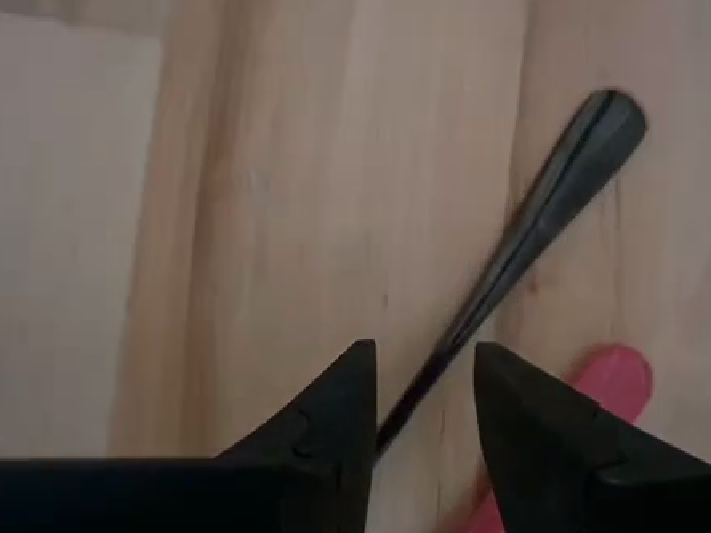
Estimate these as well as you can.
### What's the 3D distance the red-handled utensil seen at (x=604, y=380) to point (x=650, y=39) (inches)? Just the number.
3.9

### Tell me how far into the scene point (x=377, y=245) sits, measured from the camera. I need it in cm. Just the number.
13.6

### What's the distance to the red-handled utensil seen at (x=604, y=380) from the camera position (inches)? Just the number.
5.2

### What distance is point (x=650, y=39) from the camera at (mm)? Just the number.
144

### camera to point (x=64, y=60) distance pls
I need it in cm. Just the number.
13.4

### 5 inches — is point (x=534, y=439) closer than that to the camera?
yes

